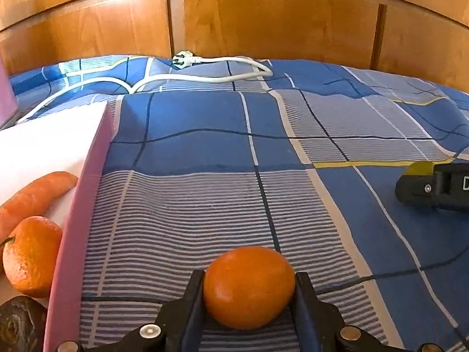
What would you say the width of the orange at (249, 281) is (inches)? 1.4 inches.
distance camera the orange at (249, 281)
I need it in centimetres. 10.0 centimetres.
